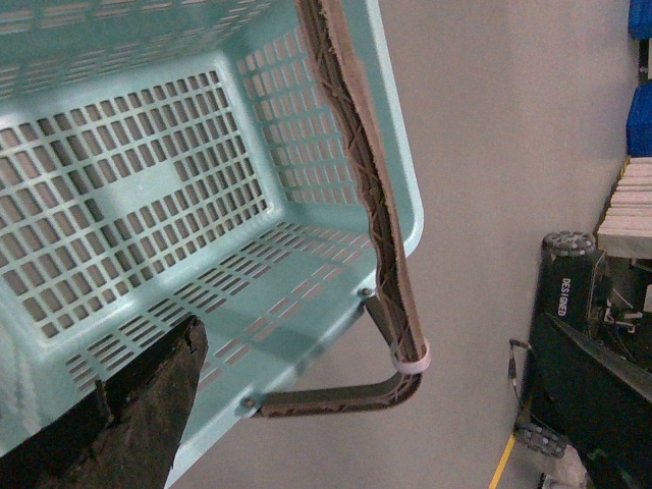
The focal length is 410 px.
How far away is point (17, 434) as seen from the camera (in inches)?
10.03

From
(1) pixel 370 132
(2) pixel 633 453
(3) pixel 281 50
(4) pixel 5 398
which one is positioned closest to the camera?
(2) pixel 633 453

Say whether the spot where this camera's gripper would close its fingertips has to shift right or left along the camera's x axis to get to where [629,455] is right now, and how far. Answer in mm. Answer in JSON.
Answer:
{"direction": "right", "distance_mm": 45}

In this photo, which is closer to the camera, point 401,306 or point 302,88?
point 401,306

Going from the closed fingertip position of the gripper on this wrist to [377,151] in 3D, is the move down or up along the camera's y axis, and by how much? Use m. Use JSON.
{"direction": "up", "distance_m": 0.060}

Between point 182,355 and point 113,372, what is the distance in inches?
11.60

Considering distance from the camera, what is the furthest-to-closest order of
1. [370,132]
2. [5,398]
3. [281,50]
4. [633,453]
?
1. [281,50]
2. [5,398]
3. [370,132]
4. [633,453]

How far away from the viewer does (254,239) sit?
1.602 ft

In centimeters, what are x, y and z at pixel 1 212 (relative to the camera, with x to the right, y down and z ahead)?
(-26.9, -3.1, 33.3)

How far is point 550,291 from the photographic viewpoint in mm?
1295

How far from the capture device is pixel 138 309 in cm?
40.6

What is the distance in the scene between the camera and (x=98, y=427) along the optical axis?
0.065 meters

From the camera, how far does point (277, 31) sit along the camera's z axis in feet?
1.298

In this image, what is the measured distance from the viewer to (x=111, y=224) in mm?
390

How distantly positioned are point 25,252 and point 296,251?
0.810 ft

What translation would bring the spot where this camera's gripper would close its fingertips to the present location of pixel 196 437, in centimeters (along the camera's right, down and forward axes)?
(-9.5, 10.4, 16.1)

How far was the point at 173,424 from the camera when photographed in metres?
0.086

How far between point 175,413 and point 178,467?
0.683ft

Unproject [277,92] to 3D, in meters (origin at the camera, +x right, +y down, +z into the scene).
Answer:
(-0.052, -0.170, 0.437)

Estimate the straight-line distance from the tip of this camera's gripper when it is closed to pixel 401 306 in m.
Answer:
0.116

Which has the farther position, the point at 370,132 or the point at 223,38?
the point at 223,38

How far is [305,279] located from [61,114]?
263 millimetres

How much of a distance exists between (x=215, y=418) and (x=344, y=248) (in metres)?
0.214

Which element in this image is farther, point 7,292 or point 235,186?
point 235,186

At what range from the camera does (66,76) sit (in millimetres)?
332

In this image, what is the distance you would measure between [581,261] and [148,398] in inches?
56.33

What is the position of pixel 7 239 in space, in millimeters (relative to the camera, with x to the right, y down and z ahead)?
(-268, -8, 339)
